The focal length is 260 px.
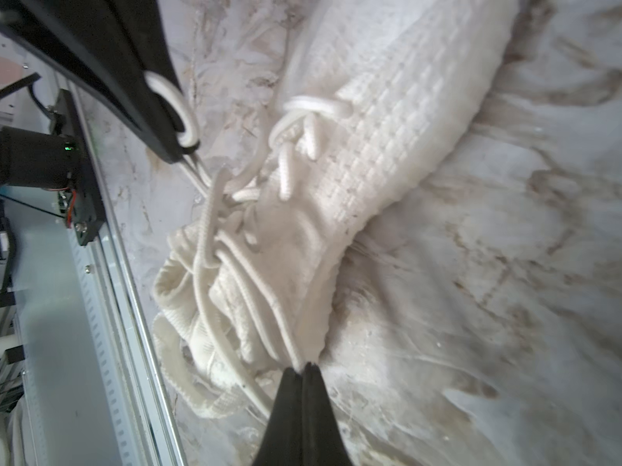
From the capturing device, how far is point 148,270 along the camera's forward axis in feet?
0.84

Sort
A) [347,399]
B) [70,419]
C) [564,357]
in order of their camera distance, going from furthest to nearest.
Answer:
[70,419] > [347,399] > [564,357]

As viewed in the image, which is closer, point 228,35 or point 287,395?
point 287,395

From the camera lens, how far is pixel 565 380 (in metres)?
0.10

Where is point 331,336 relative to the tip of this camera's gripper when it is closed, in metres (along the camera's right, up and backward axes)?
(0.014, -0.005, -0.055)

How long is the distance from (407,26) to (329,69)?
2.9cm

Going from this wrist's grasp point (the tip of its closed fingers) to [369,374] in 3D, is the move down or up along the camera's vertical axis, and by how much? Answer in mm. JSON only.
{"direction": "down", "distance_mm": 20}

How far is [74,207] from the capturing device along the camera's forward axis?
32.8 cm

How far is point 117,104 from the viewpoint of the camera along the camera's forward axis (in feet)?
0.32

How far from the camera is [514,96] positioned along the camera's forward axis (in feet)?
0.35

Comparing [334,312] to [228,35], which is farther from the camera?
[228,35]

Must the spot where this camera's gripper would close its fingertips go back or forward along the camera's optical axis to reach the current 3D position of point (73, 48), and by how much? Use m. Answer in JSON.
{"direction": "back", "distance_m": 0.025}

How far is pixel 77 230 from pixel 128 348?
167 millimetres

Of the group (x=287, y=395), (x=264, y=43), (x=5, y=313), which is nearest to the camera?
(x=287, y=395)

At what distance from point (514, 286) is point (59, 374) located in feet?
1.99

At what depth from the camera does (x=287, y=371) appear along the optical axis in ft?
0.29

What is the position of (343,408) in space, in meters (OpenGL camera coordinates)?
(0.018, -0.093, -0.149)

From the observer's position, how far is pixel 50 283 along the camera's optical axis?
1.372ft

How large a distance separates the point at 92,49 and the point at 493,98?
141 millimetres

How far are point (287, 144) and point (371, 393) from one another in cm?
12.5

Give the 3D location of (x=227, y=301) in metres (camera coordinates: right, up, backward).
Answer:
(-0.029, -0.022, -0.090)

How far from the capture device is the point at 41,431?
47.5cm

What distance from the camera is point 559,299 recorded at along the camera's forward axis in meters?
0.10

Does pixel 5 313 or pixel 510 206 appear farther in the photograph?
pixel 5 313

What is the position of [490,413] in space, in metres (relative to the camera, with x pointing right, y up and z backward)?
(0.076, -0.071, -0.113)

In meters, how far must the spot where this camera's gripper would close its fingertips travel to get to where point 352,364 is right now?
0.06

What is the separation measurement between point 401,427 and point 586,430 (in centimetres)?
6.9
